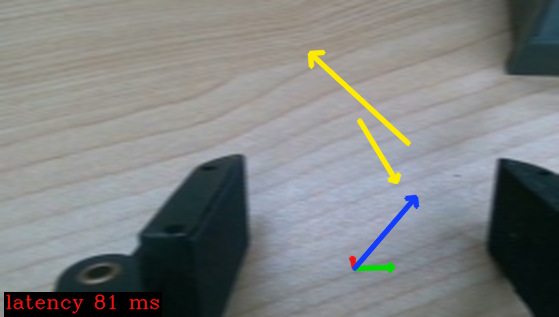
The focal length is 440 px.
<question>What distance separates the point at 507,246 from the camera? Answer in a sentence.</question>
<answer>I'd say 82mm.</answer>
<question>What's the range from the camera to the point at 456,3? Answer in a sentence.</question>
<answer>It's about 146mm away.</answer>
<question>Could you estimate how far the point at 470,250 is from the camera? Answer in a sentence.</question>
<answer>That's 103mm.</answer>
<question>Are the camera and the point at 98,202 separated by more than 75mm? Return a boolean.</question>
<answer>True</answer>
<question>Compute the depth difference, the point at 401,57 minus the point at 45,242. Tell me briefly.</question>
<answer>Close to 22mm.</answer>
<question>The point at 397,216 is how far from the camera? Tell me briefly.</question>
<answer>Depth: 109mm.</answer>
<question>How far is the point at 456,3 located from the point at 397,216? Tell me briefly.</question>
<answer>Just about 83mm.</answer>
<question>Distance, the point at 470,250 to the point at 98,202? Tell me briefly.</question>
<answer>approx 95mm</answer>
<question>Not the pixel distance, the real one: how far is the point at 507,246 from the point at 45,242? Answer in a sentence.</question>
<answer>The distance is about 106mm.</answer>
